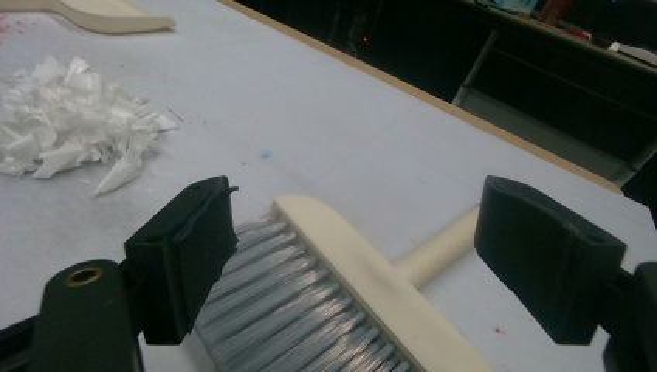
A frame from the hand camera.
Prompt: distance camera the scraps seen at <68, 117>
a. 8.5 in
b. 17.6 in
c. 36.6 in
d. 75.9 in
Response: a.

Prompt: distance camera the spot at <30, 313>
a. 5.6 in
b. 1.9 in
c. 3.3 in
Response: a.

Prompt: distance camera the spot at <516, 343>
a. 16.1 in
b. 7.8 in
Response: b.

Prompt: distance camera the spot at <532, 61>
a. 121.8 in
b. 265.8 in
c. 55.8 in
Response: c.

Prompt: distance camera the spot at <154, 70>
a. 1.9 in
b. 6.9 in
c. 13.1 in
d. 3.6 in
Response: c.

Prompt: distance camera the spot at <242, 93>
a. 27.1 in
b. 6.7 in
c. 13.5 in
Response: c.

